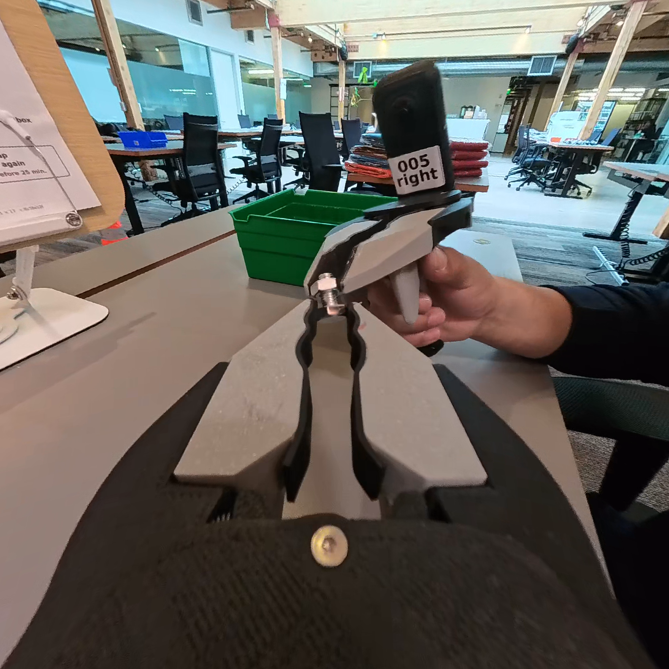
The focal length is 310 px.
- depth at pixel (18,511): 19.5 cm
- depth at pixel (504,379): 30.7 cm
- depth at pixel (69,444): 23.4 cm
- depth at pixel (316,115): 221.3 cm
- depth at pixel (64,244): 273.9 cm
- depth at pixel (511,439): 7.2 cm
